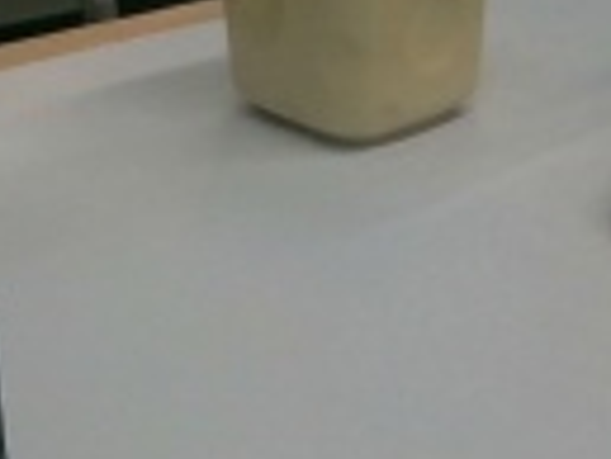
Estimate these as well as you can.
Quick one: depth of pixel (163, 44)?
51.8 cm.

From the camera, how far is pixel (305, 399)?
25.4 cm.

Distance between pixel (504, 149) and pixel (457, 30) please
4.9 cm.

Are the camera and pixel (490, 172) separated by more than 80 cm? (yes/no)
No.

